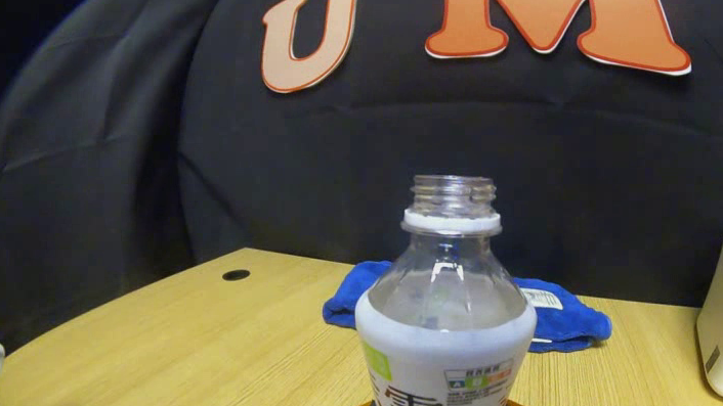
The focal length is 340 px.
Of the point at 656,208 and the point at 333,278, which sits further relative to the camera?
the point at 333,278

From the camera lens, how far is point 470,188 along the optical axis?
0.09 meters

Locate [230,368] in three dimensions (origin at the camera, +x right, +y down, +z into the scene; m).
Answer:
(-0.145, 0.179, 0.278)

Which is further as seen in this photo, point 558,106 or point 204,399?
point 558,106

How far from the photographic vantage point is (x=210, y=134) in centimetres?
75.9

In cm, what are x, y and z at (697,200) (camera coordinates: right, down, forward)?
(37.6, -3.2, 23.0)

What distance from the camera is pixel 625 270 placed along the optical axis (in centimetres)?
30.8

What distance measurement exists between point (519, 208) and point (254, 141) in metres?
0.53

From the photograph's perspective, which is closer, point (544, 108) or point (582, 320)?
point (582, 320)

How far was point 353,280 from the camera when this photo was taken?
40.5 cm

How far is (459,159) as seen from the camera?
41.3 cm

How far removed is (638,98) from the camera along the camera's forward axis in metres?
0.26

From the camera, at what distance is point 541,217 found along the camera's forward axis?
1.191ft

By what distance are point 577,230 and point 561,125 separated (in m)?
0.15

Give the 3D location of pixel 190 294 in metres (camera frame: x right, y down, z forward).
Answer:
(-0.299, 0.153, 0.487)

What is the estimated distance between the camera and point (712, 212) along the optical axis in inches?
8.55

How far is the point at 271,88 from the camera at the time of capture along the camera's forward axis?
0.60 metres

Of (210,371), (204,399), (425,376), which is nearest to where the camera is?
(425,376)

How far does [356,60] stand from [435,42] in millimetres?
134

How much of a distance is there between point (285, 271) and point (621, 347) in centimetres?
52.2

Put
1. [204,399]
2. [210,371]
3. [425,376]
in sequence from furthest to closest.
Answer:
1. [210,371]
2. [204,399]
3. [425,376]

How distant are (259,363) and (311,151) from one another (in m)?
0.39
